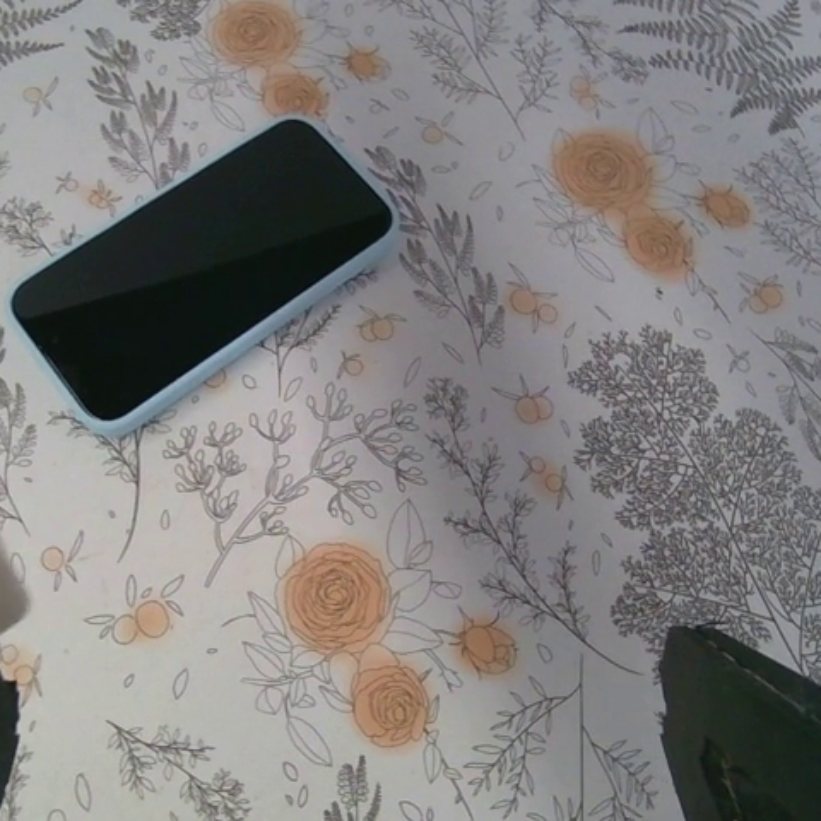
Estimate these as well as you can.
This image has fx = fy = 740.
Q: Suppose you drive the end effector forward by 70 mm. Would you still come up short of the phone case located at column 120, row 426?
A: Yes.
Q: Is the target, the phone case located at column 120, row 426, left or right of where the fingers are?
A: left
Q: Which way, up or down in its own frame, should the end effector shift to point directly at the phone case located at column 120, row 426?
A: Down.
